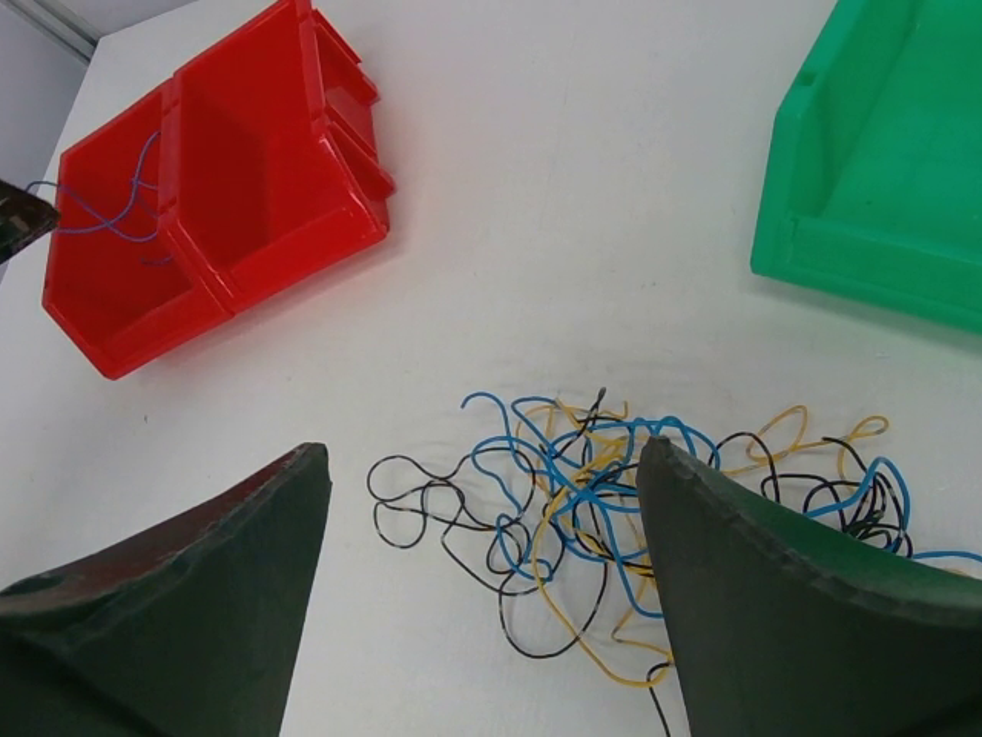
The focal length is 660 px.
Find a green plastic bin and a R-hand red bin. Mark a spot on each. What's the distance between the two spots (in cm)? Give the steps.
Green plastic bin: pixel (950, 206), depth: about 27.9 cm
R-hand red bin: pixel (264, 208), depth: about 48.3 cm
Gap in the image plane: about 36.4 cm
Depth gap = 48.3 - 27.9 = 20.4 cm
Total distance = sqrt(gap in the image plane^2 + depth gap^2) = sqrt(36.4^2 + 20.4^2) = 41.7 cm
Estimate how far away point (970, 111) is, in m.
0.29
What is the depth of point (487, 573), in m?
0.32
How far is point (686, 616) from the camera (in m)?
0.12
